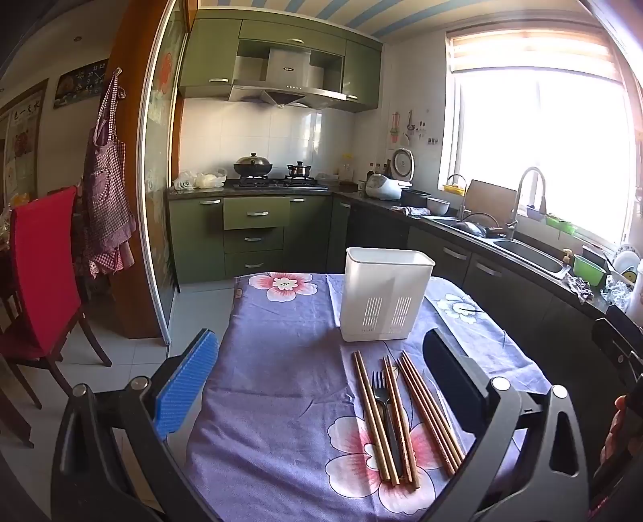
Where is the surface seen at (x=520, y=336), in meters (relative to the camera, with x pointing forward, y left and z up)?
(0.658, -0.740, -0.270)

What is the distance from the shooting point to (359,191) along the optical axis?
2039 millimetres

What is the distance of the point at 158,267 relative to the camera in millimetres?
1224

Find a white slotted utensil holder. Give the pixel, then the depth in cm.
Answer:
(386,295), 38.3 cm

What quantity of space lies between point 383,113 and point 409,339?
85.79 inches

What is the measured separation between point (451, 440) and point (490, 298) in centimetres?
76.5

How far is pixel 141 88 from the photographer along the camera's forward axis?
0.684 m

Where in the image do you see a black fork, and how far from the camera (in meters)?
(384, 410), 0.282 meters

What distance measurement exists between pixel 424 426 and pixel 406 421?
0.092ft

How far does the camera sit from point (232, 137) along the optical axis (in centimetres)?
191.1

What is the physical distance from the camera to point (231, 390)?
0.295 meters

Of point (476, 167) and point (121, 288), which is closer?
point (121, 288)

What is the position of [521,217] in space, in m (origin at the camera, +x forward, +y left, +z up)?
(1.047, -1.158, 0.264)

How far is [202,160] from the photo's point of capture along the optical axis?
1875 mm

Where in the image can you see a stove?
(277, 183)

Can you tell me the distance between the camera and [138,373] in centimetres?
95.9

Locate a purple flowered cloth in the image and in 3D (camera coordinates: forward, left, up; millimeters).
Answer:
(281, 361), at (361, 59, -154)

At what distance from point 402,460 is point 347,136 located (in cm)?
266.3

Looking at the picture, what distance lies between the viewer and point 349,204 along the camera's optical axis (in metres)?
1.726

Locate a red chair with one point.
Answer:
(44,273)

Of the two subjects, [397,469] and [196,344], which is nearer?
[196,344]

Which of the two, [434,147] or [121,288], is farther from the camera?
[434,147]
